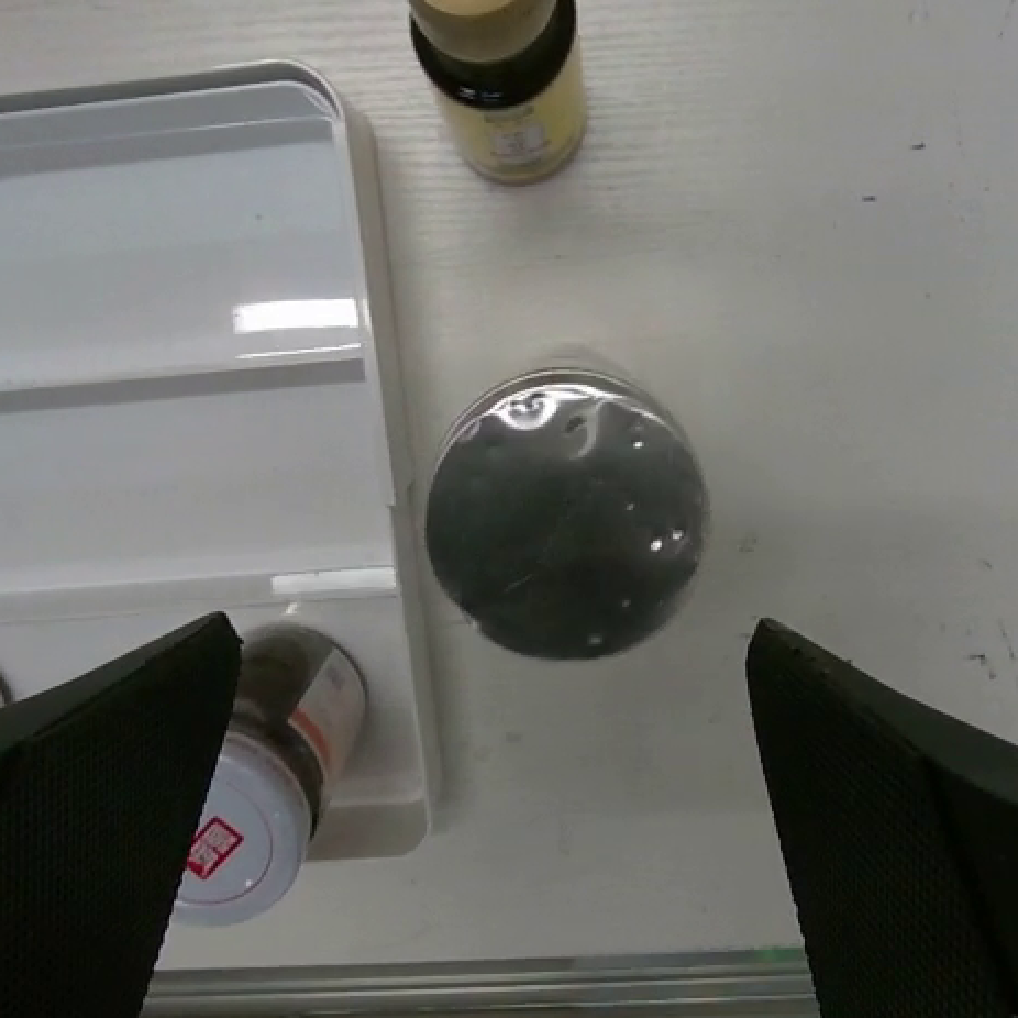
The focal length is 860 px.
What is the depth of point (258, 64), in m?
0.246
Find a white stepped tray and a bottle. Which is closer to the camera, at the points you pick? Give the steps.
White stepped tray: at (113, 416), depth: about 31.2 cm
Bottle: at (297, 709), depth: about 27.9 cm
Depths: 27.9 < 31.2
Closer: bottle
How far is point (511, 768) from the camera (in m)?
0.349
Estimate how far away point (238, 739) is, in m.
0.248
